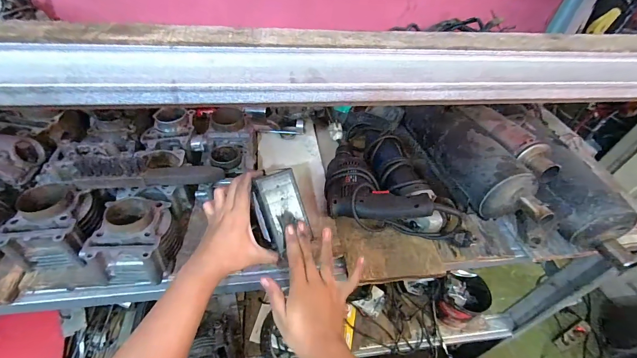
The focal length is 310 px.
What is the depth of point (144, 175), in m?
0.529
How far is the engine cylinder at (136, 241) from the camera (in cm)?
50.4
